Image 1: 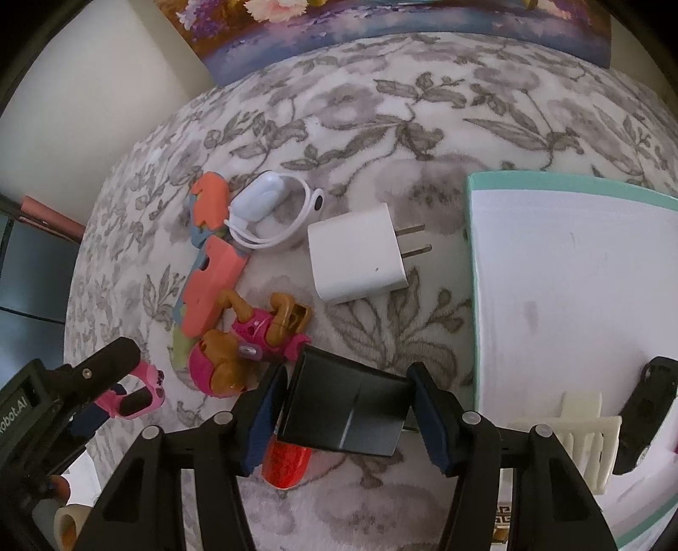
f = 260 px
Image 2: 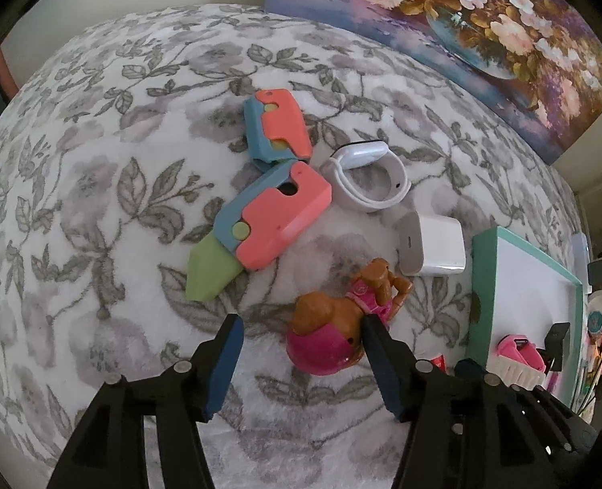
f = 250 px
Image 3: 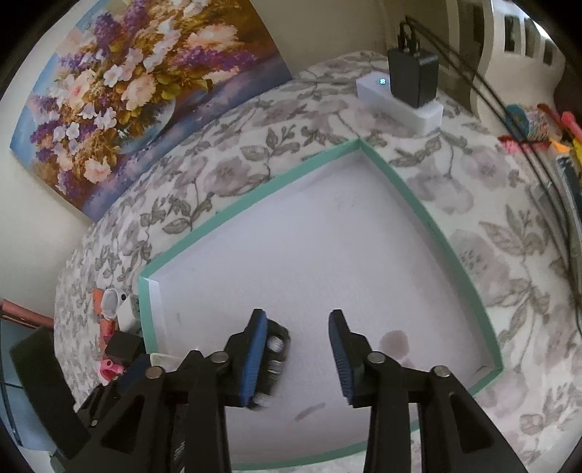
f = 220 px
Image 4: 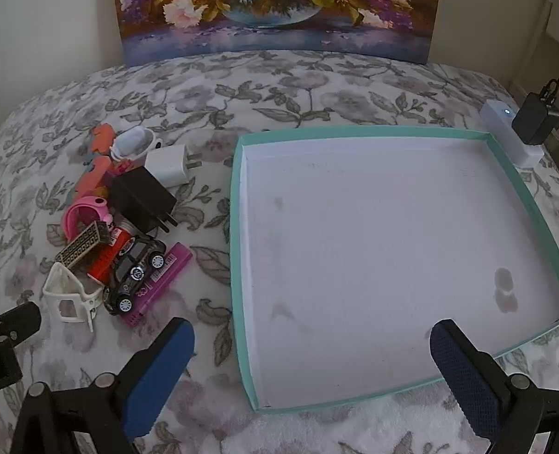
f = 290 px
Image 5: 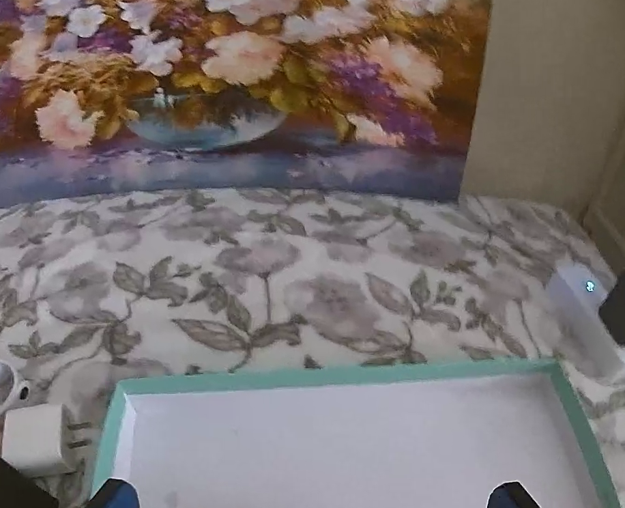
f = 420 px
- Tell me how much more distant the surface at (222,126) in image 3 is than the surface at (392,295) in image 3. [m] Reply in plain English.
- Estimated 0.159 metres.
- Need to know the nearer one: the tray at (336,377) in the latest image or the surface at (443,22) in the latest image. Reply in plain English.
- The closer one is the tray at (336,377) in the latest image.
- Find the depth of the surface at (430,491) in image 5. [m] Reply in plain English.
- 0.201 metres from the camera.
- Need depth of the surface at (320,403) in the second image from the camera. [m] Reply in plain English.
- Looks like 0.126 metres.
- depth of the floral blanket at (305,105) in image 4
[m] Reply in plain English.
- Depth: 0.330 metres.
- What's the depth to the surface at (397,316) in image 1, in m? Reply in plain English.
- I'd say 0.130 metres.
